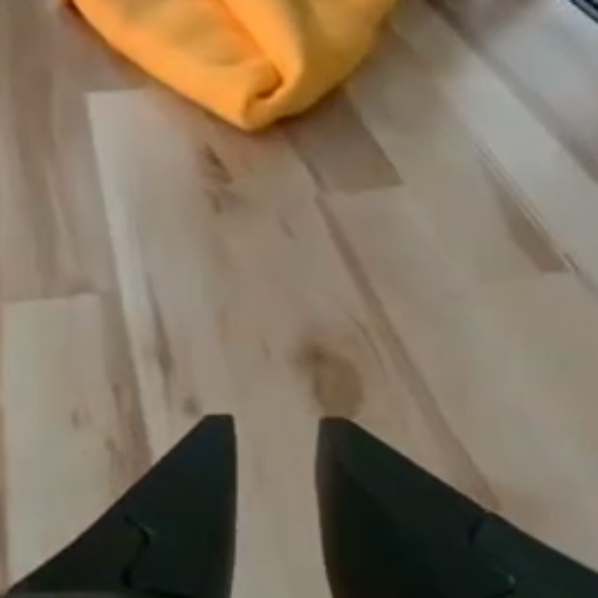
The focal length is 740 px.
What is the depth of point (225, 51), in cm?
37.3
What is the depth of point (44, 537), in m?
0.21
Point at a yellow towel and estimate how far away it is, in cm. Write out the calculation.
Position in the image: (248, 30)
Edge pixels: (86, 16), (379, 27)
Size in pixels = sqrt((379 - 86)^2 + (27 - 16)^2) = 293 px
Physical size: about 16.0 cm
Distance from the camera = focal length * physical size / size in pixels = 740 * 16.0 / 293 = 40.4 cm
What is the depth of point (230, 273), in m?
0.29
